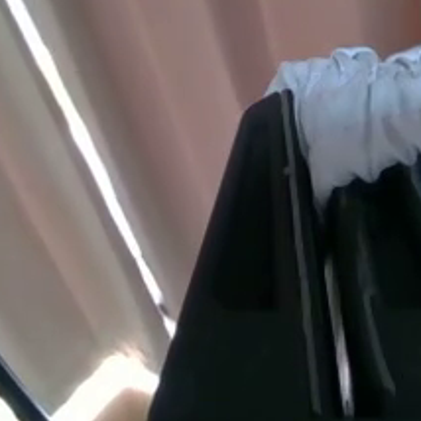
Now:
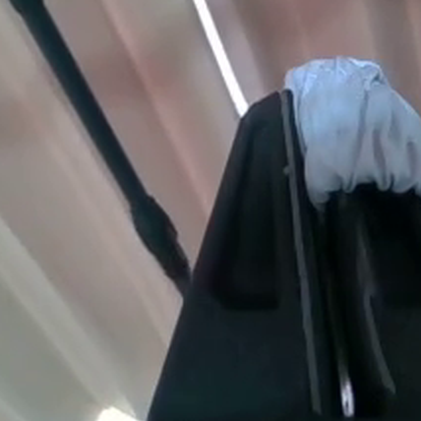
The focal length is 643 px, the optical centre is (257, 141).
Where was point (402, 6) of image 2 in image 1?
out of view
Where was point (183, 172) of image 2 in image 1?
out of view
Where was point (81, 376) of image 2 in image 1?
out of view
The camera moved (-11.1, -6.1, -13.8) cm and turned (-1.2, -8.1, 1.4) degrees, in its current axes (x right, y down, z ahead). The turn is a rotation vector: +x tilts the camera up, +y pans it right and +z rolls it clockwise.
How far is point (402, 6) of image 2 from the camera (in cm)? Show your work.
Same point in image 1: out of view, so can't triangulate
Depth: about 74.7 cm
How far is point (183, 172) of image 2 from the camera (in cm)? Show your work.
Same point in image 1: out of view, so can't triangulate
Depth: about 83.8 cm
